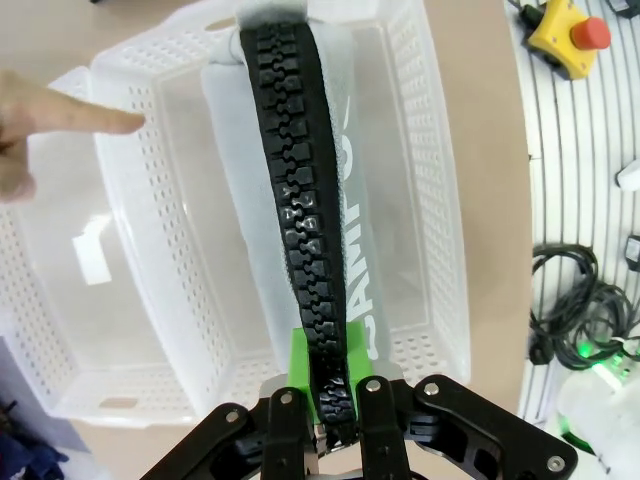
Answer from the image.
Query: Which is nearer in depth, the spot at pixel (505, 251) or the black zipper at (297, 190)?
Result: black zipper at (297, 190)
